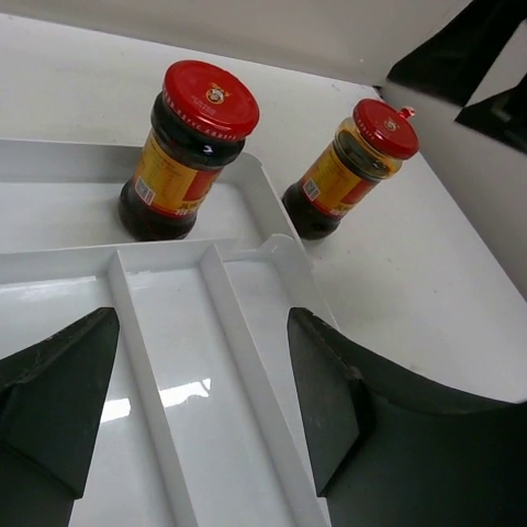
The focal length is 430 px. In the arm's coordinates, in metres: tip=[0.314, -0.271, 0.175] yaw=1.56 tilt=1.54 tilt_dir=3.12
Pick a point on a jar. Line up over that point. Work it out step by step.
Jar: pixel (370, 145)
Going straight down, the gripper lands at: (99, 436)
Gap right in the picture ≈ 0.158 m
Gap up in the picture ≈ 0.218 m
Picture right, in the arm's axes = (cos(yaw), sin(yaw)) = (cos(1.56), sin(1.56)) = (0.011, 1.000)
Picture up, in the arm's axes = (-sin(yaw), cos(yaw)) = (-1.000, 0.011)
Move = gap right × picture right + gap up × picture up = 0.158 × (0.011, 1.000) + 0.218 × (-1.000, 0.011) = (-0.216, 0.160) m
New position = tip + move = (0.314, -0.271) + (-0.216, 0.160) = (0.098, -0.111) m
Length of the move = √((-0.216)² + 0.160²) = 0.269 m
Lined up before moving (within 0.02 m)? 0.269 ≥ 0.02, so no
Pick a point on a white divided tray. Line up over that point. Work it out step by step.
White divided tray: pixel (202, 444)
Going straight down, the gripper lands at: (99, 436)
Gap right in the picture ≈ 0.068 m
Gap up in the picture ≈ 0.004 m
Picture right, in the arm's axes = (cos(yaw), sin(yaw)) = (cos(1.56), sin(1.56)) = (0.011, 1.000)
Picture up, in the arm's axes = (-sin(yaw), cos(yaw)) = (-1.000, 0.011)
Move = gap right × picture right + gap up × picture up = 0.068 × (0.011, 1.000) + 0.004 × (-1.000, 0.011) = (-0.003, 0.068) m
New position = tip + move = (0.314, -0.271) + (-0.003, 0.068) = (0.311, -0.203) m
Length of the move = √((-0.003)² + 0.068²) = 0.068 m
Lined up before moving (within 0.02 m)? 0.068 ≥ 0.02, so no
